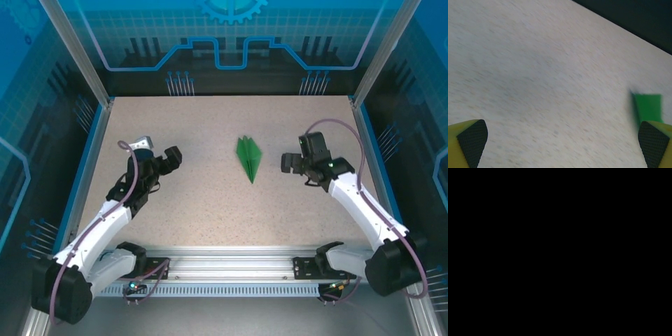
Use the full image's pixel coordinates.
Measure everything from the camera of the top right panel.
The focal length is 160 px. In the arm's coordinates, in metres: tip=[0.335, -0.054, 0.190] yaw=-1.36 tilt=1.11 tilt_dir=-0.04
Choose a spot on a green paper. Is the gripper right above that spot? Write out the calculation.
Green paper: at (648, 106)
Where the gripper would land: (507, 153)
Offset right in the image ~ 0.306 m
Offset up in the image ~ 0.115 m
Image right, in the arm's axes = (cos(yaw), sin(yaw)) = (cos(-1.36), sin(-1.36)) = (0.209, -0.978)
Image up, in the arm's axes = (-sin(yaw), cos(yaw)) = (0.978, 0.209)
Move = offset right * image right + offset up * image up = 0.306 * (0.209, -0.978) + 0.115 * (0.978, 0.209) = (0.176, -0.275) m
Goal = tip + move = (0.335, -0.054) + (0.176, -0.275) = (0.511, -0.329) m
Length of the move = sqrt(0.176**2 + (-0.275)**2) = 0.326 m
Lined up (within 0.02 m)? 0.326 >= 0.02, so no
